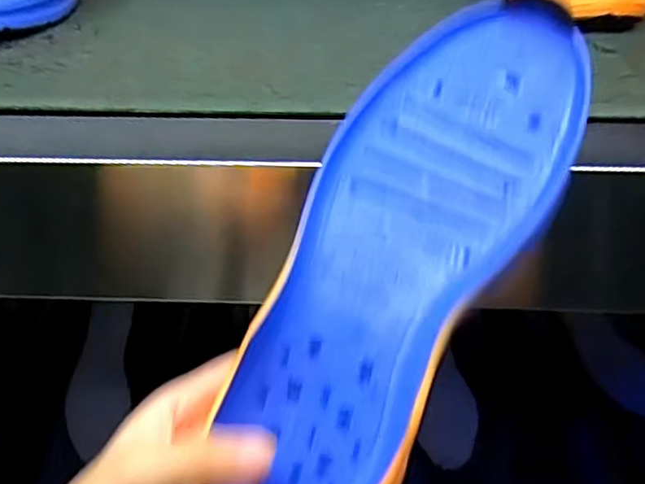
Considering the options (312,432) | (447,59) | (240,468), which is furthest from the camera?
(447,59)

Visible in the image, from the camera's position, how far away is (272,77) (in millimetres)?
376

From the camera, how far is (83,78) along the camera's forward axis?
372mm

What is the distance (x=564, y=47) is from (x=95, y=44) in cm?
28.8

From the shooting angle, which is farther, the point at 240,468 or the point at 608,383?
the point at 608,383

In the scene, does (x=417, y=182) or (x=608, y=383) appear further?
(x=608, y=383)

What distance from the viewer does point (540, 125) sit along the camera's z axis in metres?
0.270

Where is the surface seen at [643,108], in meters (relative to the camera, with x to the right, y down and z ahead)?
(0.171, -0.071, 0.356)

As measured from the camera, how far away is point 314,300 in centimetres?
26.4

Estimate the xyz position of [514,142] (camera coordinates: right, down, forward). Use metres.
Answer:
(0.079, -0.041, 0.272)

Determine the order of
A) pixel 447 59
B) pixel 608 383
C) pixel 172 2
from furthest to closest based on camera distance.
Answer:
pixel 608 383
pixel 172 2
pixel 447 59

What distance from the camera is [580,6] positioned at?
0.414m

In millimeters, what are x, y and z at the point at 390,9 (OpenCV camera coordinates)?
(47, -165, 462)

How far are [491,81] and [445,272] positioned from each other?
0.084 meters

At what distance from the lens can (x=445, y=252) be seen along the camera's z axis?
10.56 inches

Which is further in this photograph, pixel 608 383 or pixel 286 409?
pixel 608 383

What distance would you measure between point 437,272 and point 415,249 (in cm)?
1.4

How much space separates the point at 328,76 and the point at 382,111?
0.340 ft

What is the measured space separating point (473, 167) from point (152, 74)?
207mm

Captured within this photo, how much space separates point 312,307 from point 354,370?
1.22 inches

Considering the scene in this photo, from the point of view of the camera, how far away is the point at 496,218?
0.268 m

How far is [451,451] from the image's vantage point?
2.317 ft

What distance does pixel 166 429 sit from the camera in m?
0.256
